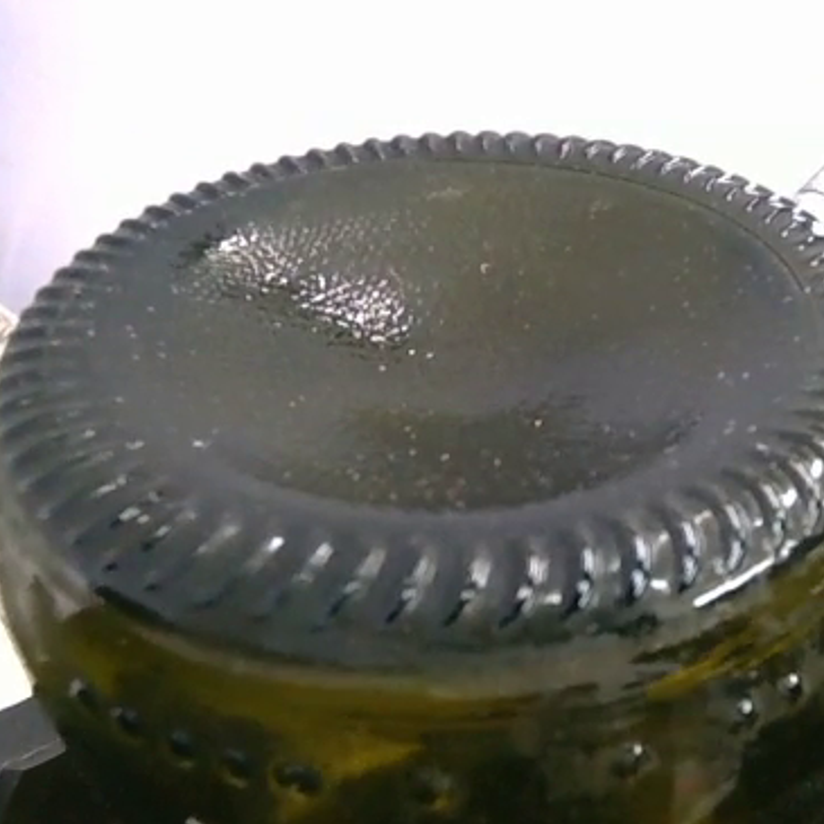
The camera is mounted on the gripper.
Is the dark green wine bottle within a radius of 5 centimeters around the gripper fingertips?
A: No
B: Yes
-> A
